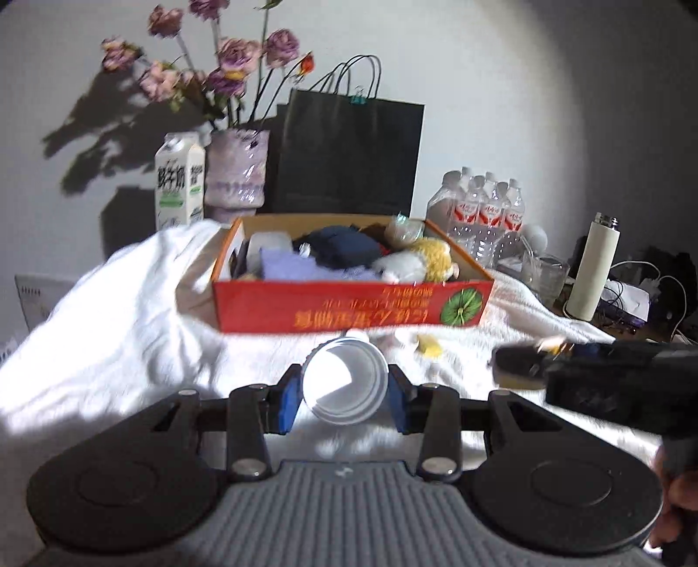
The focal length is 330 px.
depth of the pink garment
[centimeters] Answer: not in this picture
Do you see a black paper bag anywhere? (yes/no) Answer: yes
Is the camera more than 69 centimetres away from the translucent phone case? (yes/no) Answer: no translucent phone case visible
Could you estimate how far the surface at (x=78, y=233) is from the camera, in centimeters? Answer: around 66.2 centimetres
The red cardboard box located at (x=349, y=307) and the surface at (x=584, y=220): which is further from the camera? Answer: the surface at (x=584, y=220)
